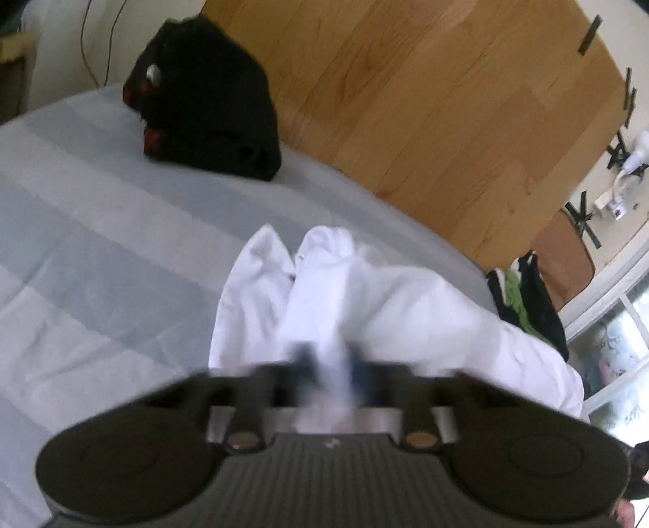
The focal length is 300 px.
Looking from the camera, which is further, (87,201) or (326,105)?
(326,105)

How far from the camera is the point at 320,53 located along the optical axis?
0.36 metres

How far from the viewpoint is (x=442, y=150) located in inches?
18.04

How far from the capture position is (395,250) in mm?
369

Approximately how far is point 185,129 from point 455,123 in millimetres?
409

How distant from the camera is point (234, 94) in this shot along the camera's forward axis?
0.28m

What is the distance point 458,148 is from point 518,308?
29.6 centimetres

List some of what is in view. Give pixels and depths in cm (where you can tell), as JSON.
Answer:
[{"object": "pale striped bedsheet", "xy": [102, 252], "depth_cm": 14.4}, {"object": "wooden floor", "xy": [426, 102], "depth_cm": 40.5}, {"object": "crumpled white garment", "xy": [365, 301]}]

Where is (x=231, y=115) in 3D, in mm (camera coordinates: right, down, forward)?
(-101, -167, 266)

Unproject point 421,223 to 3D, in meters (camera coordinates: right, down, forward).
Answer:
(0.174, -0.103, 0.552)

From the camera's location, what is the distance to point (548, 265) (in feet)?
2.00

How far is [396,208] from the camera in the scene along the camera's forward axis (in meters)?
0.50

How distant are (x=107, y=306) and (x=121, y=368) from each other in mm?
37

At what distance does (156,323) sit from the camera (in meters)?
0.14

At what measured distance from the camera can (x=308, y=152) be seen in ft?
1.55

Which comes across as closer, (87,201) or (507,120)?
(87,201)

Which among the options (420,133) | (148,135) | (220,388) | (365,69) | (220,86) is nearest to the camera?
(220,388)

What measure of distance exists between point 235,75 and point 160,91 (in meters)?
0.11
